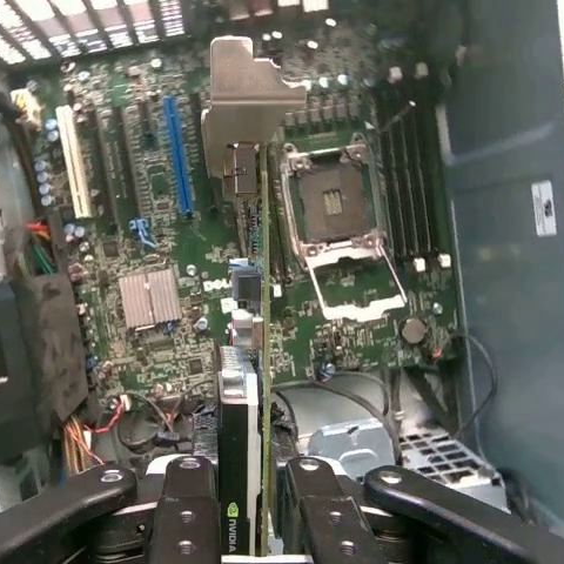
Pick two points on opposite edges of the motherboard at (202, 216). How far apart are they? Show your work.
Real size ≈ 30.2 cm
Opposite edges: (65, 237), (441, 182)
Apparent size = √((441 - 65)² + (237 - 182)²) = 380 px
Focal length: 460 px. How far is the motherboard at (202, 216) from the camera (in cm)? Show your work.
Distance = focal length × real size / apparent size = 460 × 30.2 / 380 = 36.6 cm
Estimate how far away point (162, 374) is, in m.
0.383
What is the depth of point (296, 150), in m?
0.367
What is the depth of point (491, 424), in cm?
35.9
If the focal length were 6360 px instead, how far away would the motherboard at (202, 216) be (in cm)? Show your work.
Distance = focal length × real size / apparent size = 6360 × 30.2 / 380 = 505.5 cm
